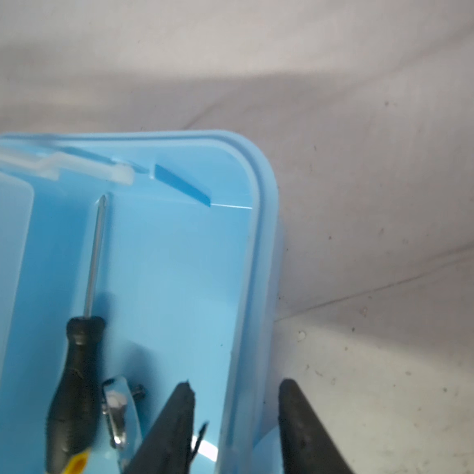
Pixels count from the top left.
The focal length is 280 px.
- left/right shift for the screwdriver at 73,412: 9.6 centimeters to the left.
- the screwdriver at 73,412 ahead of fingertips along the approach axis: 4.0 centimeters.
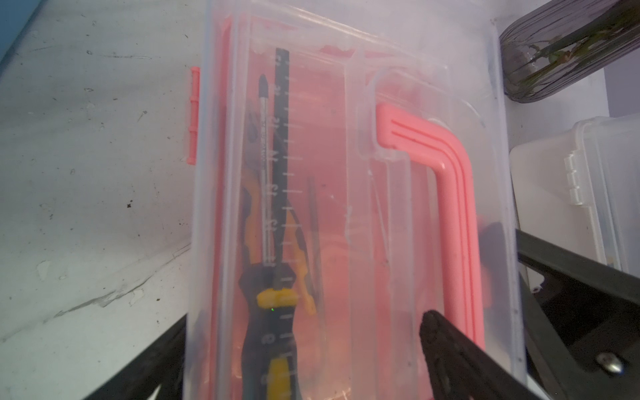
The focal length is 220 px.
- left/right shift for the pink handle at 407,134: 3.9 centimeters to the right.
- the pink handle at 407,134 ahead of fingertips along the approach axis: 3.5 centimeters.
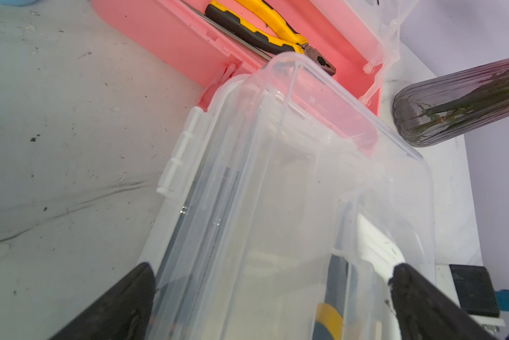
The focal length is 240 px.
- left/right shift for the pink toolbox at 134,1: 9.1 centimeters to the left.
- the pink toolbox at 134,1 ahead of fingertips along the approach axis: 11.1 centimeters.
